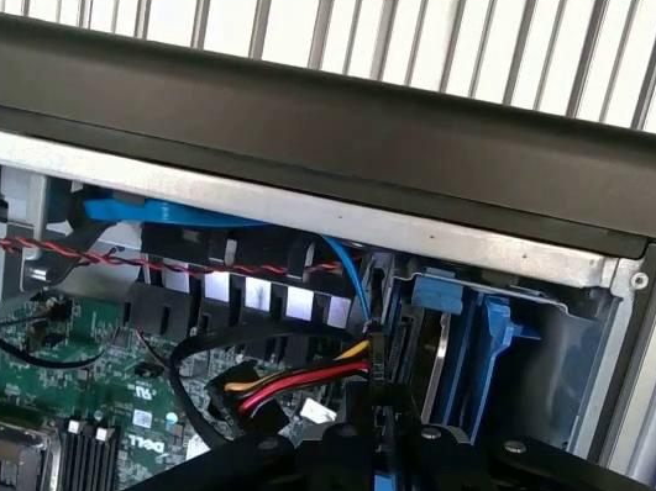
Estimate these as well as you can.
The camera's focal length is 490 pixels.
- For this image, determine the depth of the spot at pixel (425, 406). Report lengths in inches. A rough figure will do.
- 7 in
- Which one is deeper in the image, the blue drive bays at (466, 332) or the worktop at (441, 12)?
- the worktop
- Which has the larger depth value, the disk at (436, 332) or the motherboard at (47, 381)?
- the motherboard
